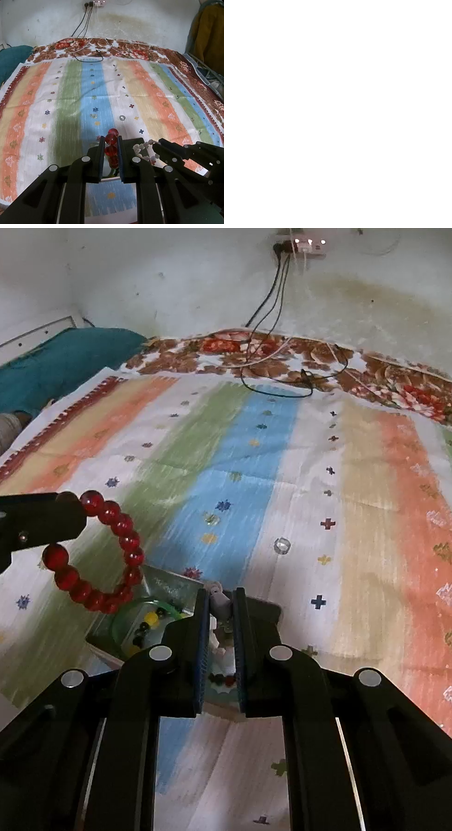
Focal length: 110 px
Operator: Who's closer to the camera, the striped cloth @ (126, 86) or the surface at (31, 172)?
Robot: surface at (31, 172)
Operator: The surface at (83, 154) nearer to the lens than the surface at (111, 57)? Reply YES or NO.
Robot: YES
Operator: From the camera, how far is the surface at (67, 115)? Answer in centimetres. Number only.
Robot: 34.7
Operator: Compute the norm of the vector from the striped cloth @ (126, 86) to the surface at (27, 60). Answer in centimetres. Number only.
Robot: 79.8
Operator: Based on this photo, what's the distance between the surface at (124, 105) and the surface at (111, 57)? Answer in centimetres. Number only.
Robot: 45.8
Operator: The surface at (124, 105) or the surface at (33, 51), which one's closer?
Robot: surface at (124, 105)
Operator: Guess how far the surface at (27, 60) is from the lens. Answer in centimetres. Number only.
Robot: 56.6
